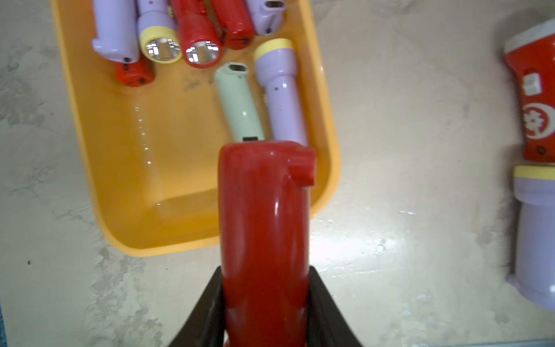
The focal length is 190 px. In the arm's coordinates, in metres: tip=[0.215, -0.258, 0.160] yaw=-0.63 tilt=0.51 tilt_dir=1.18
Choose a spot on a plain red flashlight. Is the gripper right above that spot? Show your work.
Plain red flashlight: at (264, 225)
Where the gripper would land: (269, 278)
Offset right in the image ≈ 0.003 m
Offset up in the image ≈ 0.033 m
Image right, in the arm's axes = (cos(yaw), sin(yaw)) = (cos(-0.63), sin(-0.63)) = (0.808, -0.589)
Image up, in the arm's axes = (-sin(yaw), cos(yaw)) = (0.589, 0.808)
Move = offset right * image right + offset up * image up = 0.003 * (0.808, -0.589) + 0.033 * (0.589, 0.808) = (0.022, 0.025) m
Target = tip + move = (0.215, -0.258) + (0.022, 0.025) = (0.237, -0.233) m
Length of the move = sqrt(0.022^2 + 0.025^2) = 0.033 m
Lined up (within 0.02 m)? 0.033 >= 0.02, so no
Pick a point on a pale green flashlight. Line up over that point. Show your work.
Pale green flashlight: at (240, 105)
Where the gripper would land: (269, 278)
Offset right in the image ≈ -0.044 m
Offset up in the image ≈ 0.116 m
Image right, in the arm's axes = (cos(yaw), sin(yaw)) = (cos(-0.63), sin(-0.63)) = (0.808, -0.589)
Image up, in the arm's axes = (-sin(yaw), cos(yaw)) = (0.589, 0.808)
Move = offset right * image right + offset up * image up = -0.044 * (0.808, -0.589) + 0.116 * (0.589, 0.808) = (0.033, 0.120) m
Target = tip + move = (0.215, -0.258) + (0.033, 0.120) = (0.248, -0.138) m
Length of the move = sqrt(0.033^2 + 0.120^2) = 0.124 m
Lined up already (within 0.02 m)? 0.124 >= 0.02, so no
